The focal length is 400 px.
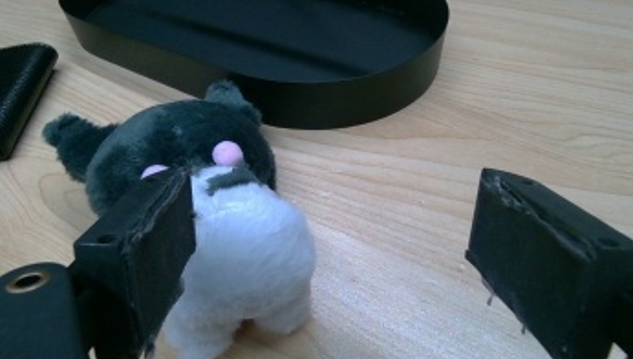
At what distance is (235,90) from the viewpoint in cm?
19.5

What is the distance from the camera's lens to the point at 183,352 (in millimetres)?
122

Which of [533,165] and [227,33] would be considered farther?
[227,33]

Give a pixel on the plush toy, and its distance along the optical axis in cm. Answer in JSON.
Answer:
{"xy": [207, 224], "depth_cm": 10.9}

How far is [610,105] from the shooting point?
0.708 ft

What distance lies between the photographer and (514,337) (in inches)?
5.35

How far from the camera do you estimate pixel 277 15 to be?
30.0cm

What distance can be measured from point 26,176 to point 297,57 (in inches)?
6.65

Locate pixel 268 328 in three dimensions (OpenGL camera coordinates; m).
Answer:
(-0.016, -0.049, -0.129)

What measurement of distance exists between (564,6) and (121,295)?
0.344 meters

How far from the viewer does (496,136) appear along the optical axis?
7.98 inches

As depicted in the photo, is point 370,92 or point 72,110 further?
point 72,110

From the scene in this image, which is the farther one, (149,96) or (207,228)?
(149,96)

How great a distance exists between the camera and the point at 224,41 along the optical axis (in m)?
0.278

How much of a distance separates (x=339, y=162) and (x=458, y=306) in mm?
85

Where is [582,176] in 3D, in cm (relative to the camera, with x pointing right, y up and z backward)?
(11.9, 0.1, -18.3)

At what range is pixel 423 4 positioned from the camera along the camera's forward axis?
0.262 m

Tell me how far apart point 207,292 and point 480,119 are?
0.549 ft
